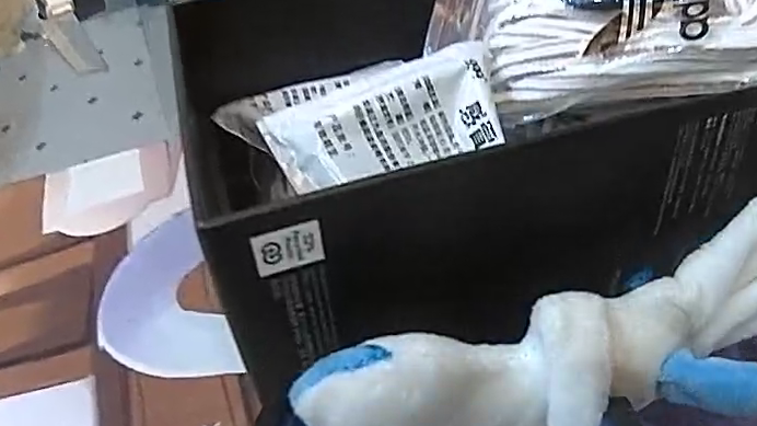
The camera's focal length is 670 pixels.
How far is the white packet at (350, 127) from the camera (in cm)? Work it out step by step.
Actual size ~ 6.2 cm
Opposite edges: (268, 149), (490, 91)
Size in pixels = sqrt((490 - 268)**2 + (149 - 91)**2) = 229 px
Distance from the camera = focal length * actual size / size in pixels = 670 * 6.2 / 229 = 18.1 cm
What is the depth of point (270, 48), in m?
0.213
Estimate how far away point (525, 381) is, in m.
0.116
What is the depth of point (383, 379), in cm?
10.6
